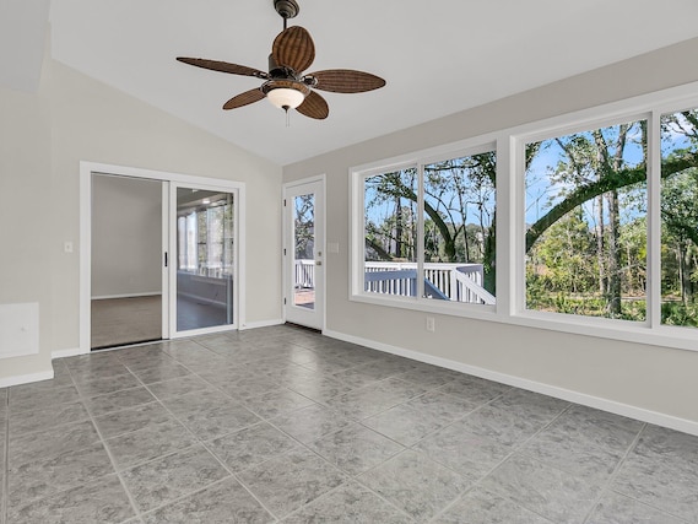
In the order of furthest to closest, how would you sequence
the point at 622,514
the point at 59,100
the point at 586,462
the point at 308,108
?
the point at 59,100
the point at 308,108
the point at 586,462
the point at 622,514

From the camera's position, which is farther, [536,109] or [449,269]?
[449,269]

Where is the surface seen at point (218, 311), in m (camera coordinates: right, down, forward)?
(-1.88, 0.71, 5.53)

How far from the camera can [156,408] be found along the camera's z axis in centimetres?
283

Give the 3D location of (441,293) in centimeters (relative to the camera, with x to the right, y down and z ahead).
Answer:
(98, 34, 409)

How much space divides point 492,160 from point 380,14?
1627mm

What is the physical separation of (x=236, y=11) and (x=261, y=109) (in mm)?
1494

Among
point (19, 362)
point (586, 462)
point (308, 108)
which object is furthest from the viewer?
point (19, 362)

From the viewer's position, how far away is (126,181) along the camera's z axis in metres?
8.51

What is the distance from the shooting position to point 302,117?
4397 millimetres

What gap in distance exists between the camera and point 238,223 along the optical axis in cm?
549

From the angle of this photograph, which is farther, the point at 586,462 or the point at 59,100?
the point at 59,100

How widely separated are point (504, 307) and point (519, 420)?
1.02 m

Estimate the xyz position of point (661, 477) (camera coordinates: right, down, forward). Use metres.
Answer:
(1.63, 1.12, 2.02)

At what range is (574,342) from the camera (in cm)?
298

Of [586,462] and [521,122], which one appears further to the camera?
[521,122]

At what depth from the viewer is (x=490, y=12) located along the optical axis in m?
2.54

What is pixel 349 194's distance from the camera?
4.89 m

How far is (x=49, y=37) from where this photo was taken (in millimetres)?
3577

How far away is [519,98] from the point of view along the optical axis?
326 centimetres

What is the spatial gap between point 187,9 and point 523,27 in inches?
97.8

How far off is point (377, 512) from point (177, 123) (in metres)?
4.89

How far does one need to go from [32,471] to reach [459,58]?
384cm
